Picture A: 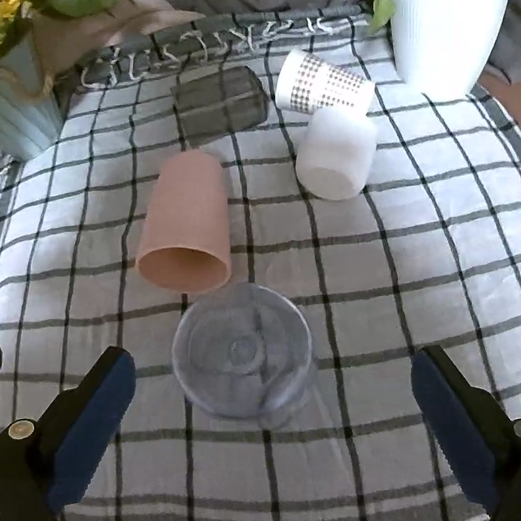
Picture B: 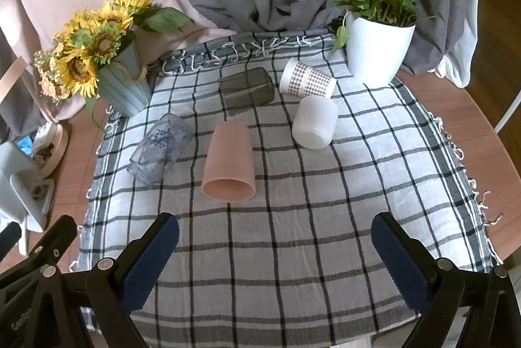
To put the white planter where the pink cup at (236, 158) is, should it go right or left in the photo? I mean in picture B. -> Left
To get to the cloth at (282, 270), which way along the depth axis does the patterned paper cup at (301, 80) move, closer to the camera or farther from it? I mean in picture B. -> Closer
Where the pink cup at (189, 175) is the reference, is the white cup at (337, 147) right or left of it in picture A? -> Right
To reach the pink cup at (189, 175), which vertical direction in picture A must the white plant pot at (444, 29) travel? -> Down
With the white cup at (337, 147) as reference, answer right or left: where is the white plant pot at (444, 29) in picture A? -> Right
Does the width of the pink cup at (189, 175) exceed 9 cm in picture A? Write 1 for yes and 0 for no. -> 0
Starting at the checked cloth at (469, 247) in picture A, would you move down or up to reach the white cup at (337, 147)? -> Up
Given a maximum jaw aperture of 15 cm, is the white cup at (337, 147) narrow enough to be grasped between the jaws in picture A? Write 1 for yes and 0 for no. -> 1
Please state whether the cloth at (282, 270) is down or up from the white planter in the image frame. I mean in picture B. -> Down
